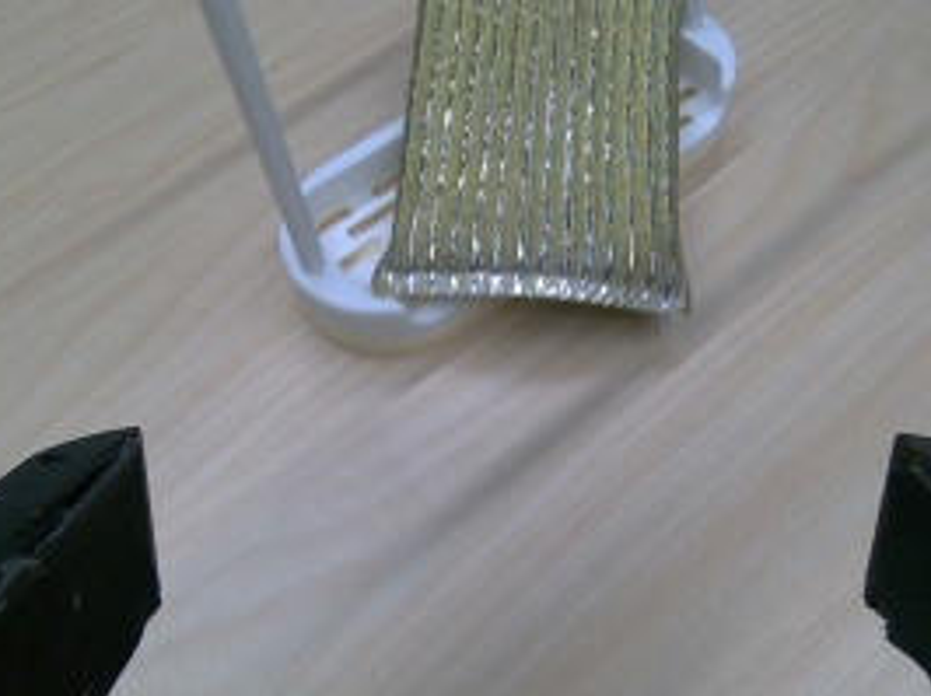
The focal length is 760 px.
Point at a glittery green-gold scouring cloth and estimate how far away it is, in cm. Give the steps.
Position in the image: (537, 215)
Opposite edges: (404, 157), (677, 157)
Size in the image = 677 - 404 = 273 px
True size ≈ 8.9 cm
Distance = focal length × true size / size in the image = 760 × 8.9 / 273 = 24.8 cm
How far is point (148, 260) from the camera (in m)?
0.271
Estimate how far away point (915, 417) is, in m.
0.216
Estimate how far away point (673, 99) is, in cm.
25.2
